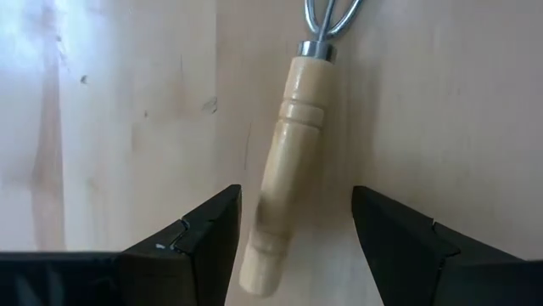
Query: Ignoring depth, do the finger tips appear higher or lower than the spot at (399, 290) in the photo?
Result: Higher.
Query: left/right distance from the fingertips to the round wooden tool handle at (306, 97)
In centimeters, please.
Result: Right: 0.2 cm.
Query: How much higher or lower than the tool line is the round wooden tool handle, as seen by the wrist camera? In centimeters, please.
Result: Up: 4.1 cm.
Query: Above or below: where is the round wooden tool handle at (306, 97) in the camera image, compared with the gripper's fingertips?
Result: Above.
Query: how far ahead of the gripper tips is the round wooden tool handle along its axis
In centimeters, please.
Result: 0.7 cm.
